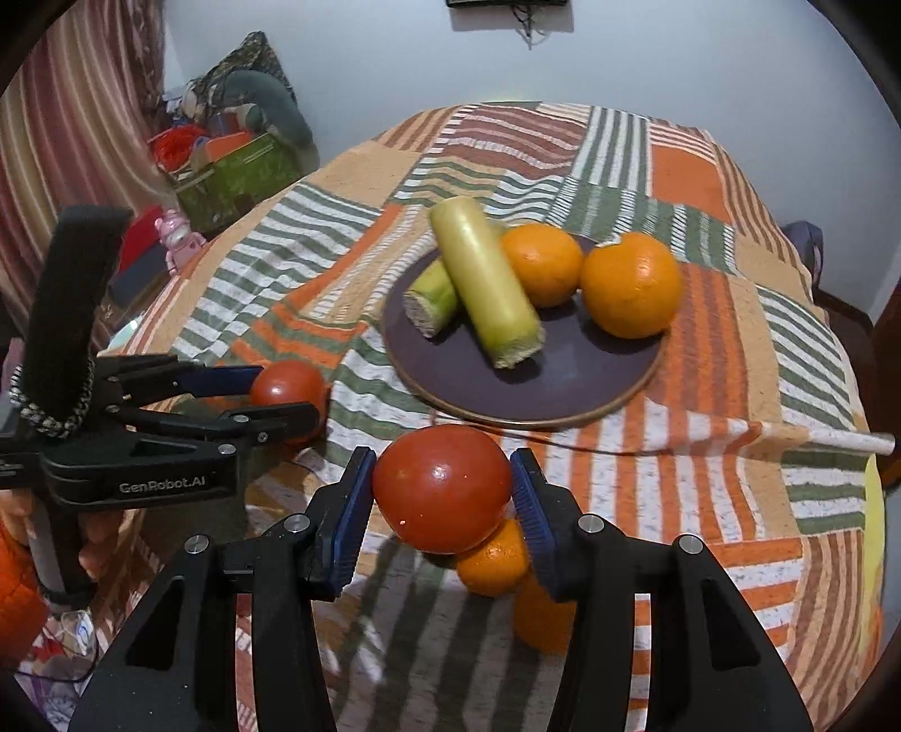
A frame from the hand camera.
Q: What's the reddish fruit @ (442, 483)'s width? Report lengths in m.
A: 0.045 m
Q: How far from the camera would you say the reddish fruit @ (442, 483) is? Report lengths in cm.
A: 10.0 cm
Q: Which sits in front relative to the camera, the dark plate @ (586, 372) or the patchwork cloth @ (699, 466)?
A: the patchwork cloth
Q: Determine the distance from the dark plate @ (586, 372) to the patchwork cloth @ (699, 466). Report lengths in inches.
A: 3.4 in
